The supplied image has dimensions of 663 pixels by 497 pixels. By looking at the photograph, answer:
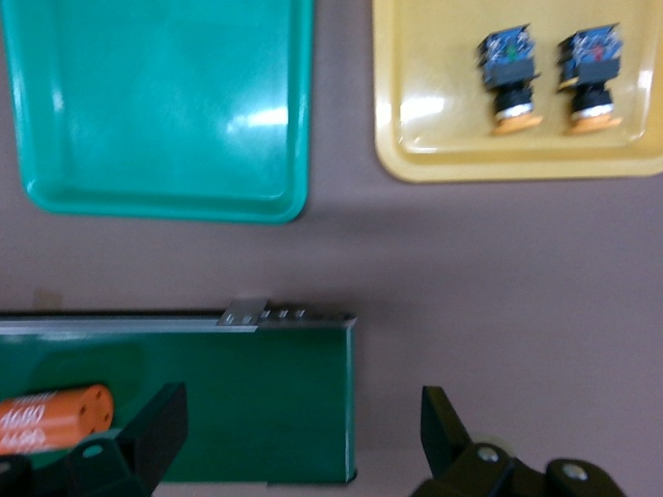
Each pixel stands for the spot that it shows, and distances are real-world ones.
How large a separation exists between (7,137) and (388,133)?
0.349 m

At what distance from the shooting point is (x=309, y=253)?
384 mm

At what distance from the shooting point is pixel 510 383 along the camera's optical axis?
409 millimetres

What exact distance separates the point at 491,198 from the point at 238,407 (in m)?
0.294

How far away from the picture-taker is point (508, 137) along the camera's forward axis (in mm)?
357

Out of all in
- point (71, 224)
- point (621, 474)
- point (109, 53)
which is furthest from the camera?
point (621, 474)

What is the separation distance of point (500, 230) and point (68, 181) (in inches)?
16.06

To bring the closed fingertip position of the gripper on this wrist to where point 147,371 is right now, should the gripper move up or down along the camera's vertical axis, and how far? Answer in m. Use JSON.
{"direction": "down", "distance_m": 0.044}

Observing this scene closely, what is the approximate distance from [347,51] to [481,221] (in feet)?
0.636

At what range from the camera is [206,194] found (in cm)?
37.2

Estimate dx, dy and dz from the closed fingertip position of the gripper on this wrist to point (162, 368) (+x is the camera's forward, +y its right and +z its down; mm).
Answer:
(175, -135, 41)

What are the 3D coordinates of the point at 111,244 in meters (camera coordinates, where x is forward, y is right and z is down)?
(0.386, -0.216, -0.005)

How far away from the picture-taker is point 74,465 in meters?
0.100

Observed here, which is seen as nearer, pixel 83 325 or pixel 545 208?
pixel 83 325

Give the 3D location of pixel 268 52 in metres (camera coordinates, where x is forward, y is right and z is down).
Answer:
(0.346, -0.057, -0.172)

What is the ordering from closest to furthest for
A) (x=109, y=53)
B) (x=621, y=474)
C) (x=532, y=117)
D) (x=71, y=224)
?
1. (x=532, y=117)
2. (x=109, y=53)
3. (x=71, y=224)
4. (x=621, y=474)

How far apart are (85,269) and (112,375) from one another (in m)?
0.115

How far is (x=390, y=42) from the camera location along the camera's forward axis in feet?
1.058

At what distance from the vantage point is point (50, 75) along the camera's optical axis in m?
0.351

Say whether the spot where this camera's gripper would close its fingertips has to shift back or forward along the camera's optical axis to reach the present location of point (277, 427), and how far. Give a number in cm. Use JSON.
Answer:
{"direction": "forward", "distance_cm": 18.5}

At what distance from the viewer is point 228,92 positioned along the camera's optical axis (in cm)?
35.4

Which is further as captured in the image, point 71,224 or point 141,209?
point 71,224

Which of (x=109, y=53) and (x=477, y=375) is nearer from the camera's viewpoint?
(x=109, y=53)

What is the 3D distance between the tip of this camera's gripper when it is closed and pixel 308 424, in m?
0.206

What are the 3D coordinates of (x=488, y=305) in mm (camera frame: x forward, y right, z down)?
(391, 151, 55)

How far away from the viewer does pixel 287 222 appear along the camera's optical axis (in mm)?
356

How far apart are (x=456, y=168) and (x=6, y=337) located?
1.339ft
